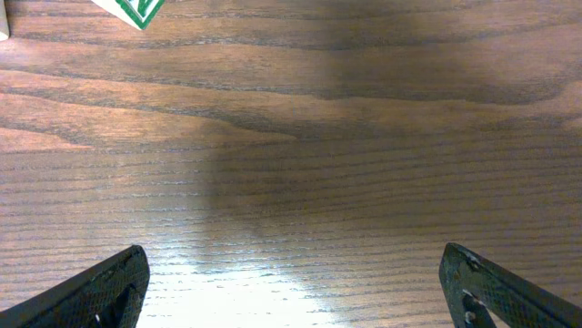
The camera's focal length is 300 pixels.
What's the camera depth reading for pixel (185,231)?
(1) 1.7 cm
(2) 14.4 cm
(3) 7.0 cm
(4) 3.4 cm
2
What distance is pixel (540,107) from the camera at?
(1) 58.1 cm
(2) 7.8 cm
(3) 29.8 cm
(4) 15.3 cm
4
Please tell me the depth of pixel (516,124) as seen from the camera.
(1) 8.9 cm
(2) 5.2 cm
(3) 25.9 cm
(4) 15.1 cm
4
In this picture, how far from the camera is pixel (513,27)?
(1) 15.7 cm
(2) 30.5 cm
1
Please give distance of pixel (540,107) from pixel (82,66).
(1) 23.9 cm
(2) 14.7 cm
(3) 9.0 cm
1
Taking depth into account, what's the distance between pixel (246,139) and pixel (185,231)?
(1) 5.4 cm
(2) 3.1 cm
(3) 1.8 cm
1
